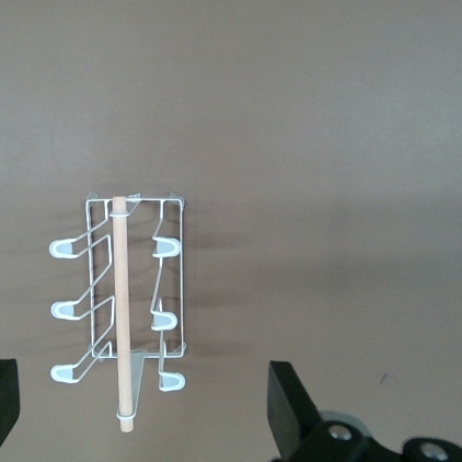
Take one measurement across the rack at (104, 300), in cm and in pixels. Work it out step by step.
True size: about 23.3 cm
Edges: (116, 196), (118, 418)
Size in the image = sqrt((118 - 116)^2 + (418 - 196)^2) = 222 px
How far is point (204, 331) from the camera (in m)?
0.614
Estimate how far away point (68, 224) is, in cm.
59.6
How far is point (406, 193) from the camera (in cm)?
58.4
